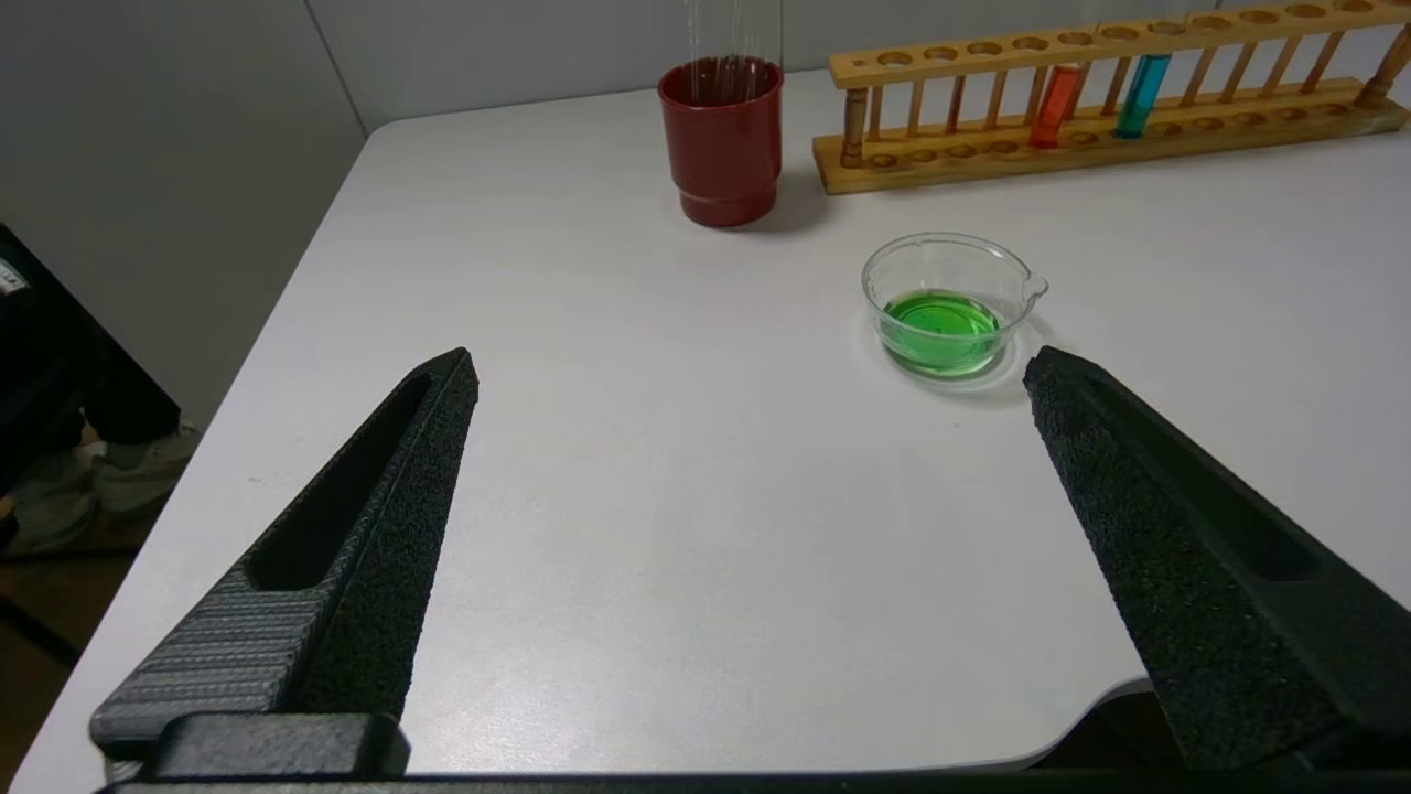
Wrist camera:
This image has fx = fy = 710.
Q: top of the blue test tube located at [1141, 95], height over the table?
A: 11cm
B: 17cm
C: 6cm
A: C
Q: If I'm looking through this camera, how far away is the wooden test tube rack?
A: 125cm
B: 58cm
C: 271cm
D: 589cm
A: B
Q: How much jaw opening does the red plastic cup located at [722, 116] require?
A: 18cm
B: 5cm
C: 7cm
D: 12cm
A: C
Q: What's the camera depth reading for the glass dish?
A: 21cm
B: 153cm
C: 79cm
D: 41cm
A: D
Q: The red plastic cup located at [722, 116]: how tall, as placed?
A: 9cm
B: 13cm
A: A
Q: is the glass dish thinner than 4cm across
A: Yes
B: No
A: B
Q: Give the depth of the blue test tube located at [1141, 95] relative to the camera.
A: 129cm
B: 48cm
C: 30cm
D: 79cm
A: B
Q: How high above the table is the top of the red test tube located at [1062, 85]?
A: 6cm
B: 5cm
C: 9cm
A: A
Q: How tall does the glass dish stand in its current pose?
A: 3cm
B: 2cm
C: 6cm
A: A
